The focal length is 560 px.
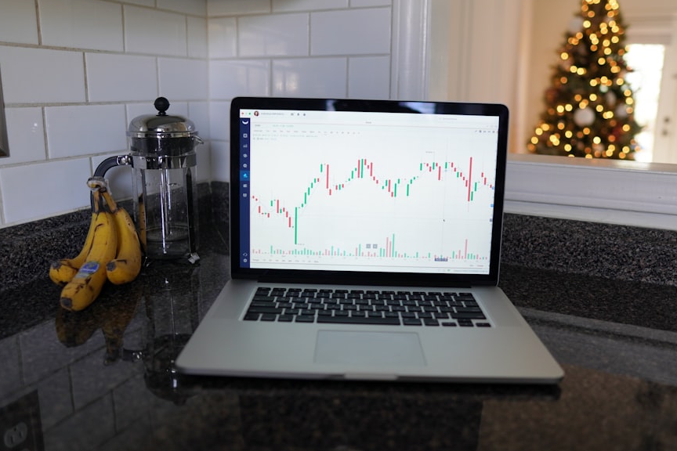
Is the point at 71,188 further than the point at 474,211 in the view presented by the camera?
Yes

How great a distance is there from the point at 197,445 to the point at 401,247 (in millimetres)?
389

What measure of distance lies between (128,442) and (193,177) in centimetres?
58

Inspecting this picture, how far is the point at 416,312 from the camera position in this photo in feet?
2.23

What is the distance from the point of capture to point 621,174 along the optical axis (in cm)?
93

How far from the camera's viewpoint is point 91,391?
21.5 inches

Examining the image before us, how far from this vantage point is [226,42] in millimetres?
1140

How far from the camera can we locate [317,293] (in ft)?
2.40

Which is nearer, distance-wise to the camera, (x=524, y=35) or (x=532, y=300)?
(x=532, y=300)

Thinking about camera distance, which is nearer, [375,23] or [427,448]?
[427,448]

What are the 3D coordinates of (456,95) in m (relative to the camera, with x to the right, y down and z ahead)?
(0.33, -0.37, 1.57)

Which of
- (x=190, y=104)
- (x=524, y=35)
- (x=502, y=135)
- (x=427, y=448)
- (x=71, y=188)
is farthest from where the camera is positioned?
(x=524, y=35)

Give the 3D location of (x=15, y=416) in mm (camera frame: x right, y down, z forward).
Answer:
(-286, 169, 506)

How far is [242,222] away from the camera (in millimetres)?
759

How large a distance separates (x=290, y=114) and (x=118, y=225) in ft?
1.09

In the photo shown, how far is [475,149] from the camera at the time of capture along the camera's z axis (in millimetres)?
746

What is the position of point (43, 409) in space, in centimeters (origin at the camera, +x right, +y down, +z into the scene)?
(-27, 17, 51)

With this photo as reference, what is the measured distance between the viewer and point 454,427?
0.49 meters

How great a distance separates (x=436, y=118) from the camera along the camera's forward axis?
74 centimetres

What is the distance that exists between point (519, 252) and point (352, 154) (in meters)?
0.39

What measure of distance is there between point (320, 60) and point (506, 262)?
0.50 m

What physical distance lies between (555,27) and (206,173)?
475 centimetres

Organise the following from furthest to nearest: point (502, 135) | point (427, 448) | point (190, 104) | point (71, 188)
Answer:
point (190, 104), point (71, 188), point (502, 135), point (427, 448)
